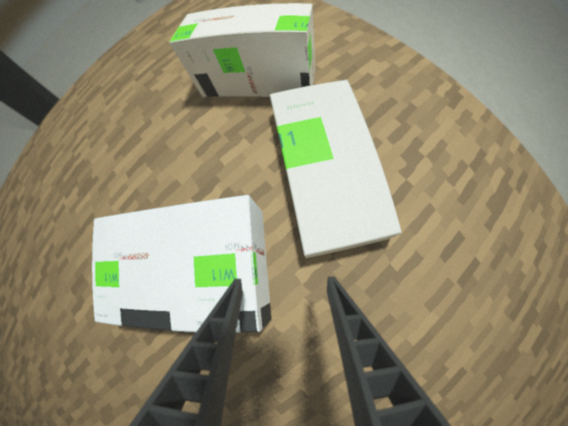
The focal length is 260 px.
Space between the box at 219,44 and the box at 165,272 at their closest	0.102 metres
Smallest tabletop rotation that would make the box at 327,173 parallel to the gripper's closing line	80°
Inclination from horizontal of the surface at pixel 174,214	0°
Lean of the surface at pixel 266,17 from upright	90°
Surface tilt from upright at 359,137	90°
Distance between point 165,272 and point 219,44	0.157 metres
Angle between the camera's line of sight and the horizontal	75°
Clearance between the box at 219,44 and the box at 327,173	0.006 metres
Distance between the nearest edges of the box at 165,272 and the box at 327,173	0.024 metres
